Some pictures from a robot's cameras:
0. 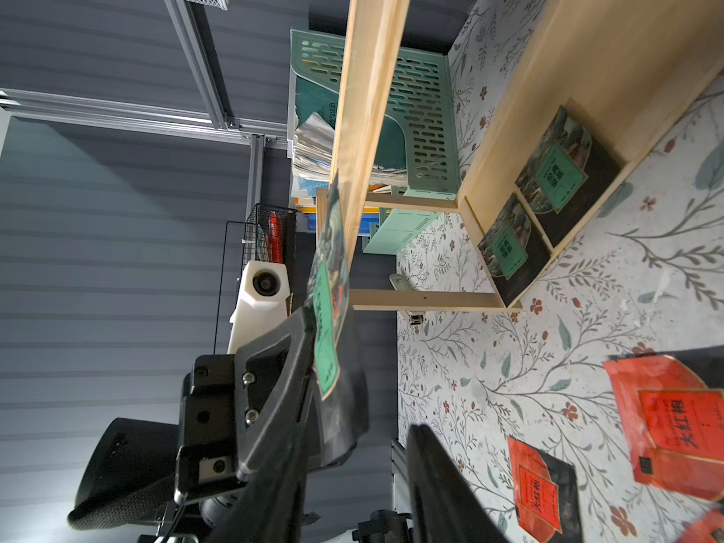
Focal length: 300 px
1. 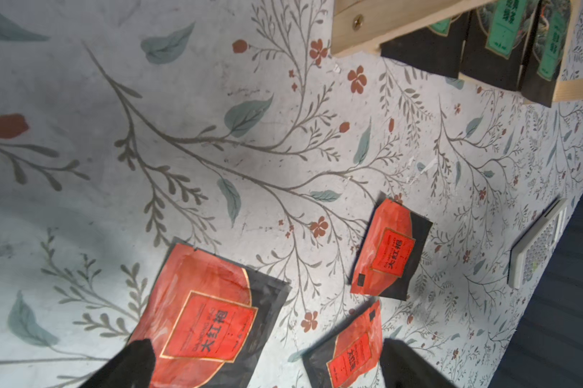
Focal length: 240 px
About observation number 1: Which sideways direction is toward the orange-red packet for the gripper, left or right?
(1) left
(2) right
(2) right
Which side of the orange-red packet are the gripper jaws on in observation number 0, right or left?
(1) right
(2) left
(2) left
